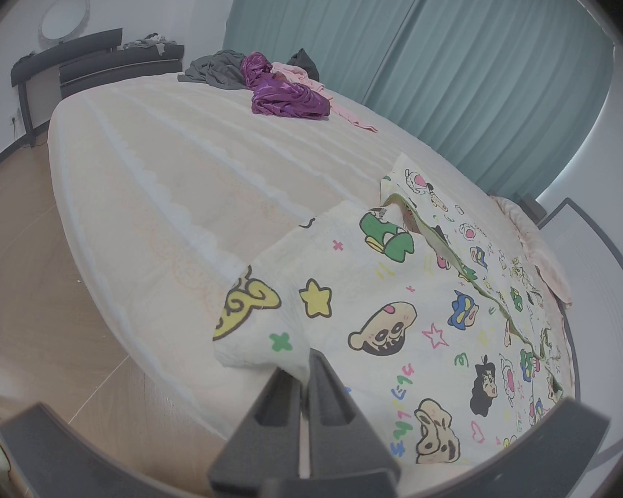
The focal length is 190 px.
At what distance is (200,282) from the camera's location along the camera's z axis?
0.10 meters

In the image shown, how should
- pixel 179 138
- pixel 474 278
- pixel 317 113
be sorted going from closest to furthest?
pixel 179 138 → pixel 474 278 → pixel 317 113

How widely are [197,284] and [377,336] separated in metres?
0.11

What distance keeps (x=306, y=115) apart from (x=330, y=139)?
0.371ft

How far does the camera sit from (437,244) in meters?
0.20

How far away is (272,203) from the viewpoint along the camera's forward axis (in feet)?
0.51

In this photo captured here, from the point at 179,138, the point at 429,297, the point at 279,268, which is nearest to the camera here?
the point at 279,268

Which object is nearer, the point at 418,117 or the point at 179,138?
the point at 179,138

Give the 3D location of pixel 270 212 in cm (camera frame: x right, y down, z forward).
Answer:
(-3.3, -2.9, 14.8)

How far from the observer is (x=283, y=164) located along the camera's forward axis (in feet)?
0.66

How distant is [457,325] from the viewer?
0.437 ft

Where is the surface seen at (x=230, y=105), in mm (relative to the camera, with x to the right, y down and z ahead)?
(-157, -285, 299)

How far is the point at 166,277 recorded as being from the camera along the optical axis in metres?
0.09

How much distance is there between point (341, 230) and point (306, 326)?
0.229ft

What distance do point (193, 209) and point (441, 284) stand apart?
0.728 feet

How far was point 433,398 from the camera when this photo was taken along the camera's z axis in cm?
9.1

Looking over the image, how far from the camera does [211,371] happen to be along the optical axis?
7.6 centimetres

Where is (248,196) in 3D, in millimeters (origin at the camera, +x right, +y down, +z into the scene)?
(-52, -44, 150)

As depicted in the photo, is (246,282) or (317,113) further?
(317,113)

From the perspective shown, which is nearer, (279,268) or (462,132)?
(279,268)

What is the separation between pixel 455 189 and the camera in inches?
19.40

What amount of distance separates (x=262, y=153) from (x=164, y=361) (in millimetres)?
215

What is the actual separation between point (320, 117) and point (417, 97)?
1266 millimetres
